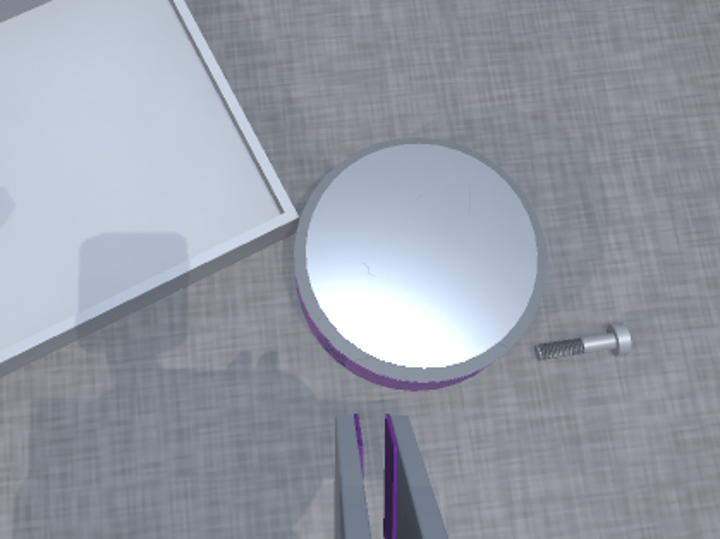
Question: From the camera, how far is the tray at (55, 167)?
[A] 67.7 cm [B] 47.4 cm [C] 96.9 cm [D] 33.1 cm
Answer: D

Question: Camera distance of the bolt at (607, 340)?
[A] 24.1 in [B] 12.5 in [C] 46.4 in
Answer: B

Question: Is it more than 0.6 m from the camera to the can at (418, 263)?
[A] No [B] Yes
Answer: A

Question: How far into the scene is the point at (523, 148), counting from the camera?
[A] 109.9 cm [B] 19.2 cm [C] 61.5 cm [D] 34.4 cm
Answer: D

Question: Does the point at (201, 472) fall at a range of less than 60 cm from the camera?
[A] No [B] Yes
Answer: B

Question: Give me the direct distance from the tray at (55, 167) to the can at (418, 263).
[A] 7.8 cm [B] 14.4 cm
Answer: B

